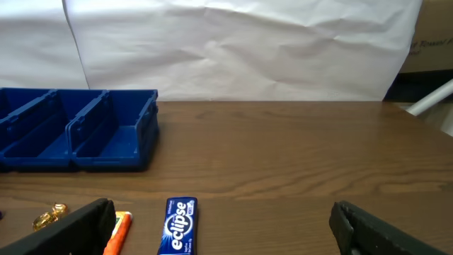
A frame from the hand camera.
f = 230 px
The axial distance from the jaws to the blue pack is 82 millimetres.
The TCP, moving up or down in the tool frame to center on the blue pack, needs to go 145 millimetres down.
